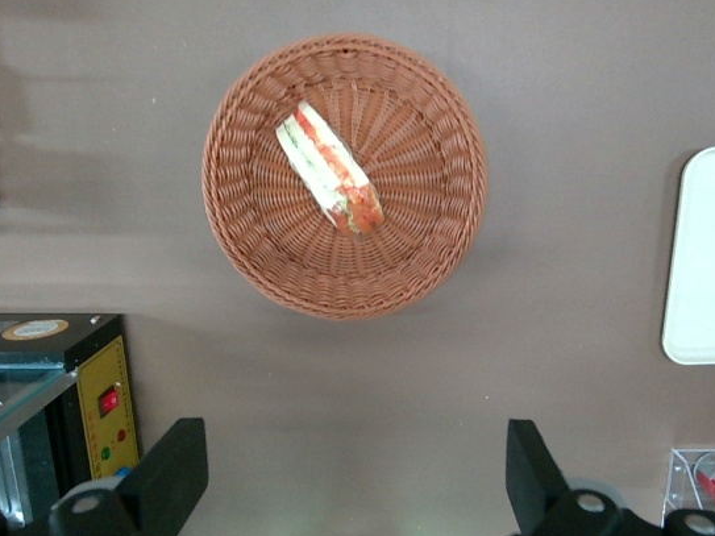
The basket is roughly 0.29 m across.
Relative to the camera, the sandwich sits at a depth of 0.47 m.
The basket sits 0.56 m from the camera.
